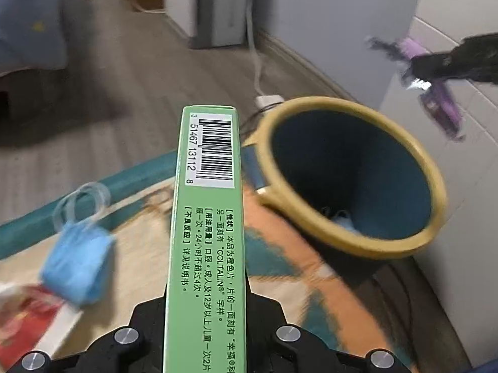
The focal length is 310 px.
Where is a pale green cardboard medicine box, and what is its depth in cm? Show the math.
Location: (204, 318)
Endpoints: (166, 313), (245, 313)
Span in the image = 245 - 166 = 79 px
Real span ≈ 1.8 cm
Depth = focal length · real span / span in the image = 310 · 1.8 / 79 = 7.1 cm
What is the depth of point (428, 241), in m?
0.26
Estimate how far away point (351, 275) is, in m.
0.31
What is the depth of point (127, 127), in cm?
77.1
